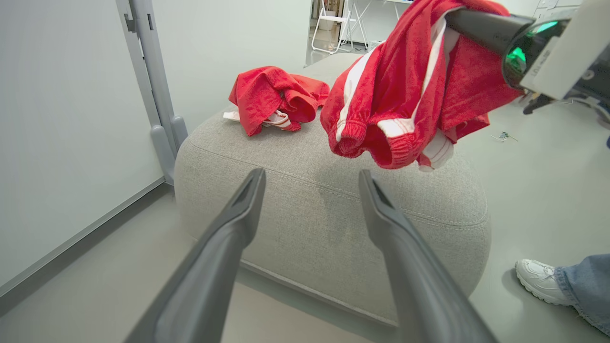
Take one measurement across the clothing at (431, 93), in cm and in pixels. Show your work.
Actual span: about 12.3 cm
Endpoints: (384, 42), (468, 133)
Span in the image = sqrt((468 - 384)^2 + (133 - 42)^2) = 124 px
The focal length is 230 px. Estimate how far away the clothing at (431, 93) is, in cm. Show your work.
Depth = focal length * actual span / span in the image = 230 * 12.3 / 124 = 22.8 cm
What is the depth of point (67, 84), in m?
0.42
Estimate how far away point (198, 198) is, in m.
0.41
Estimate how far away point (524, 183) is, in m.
1.00
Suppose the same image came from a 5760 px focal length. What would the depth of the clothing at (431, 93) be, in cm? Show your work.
Depth = focal length * actual span / span in the image = 5760 * 12.3 / 124 = 571.4 cm
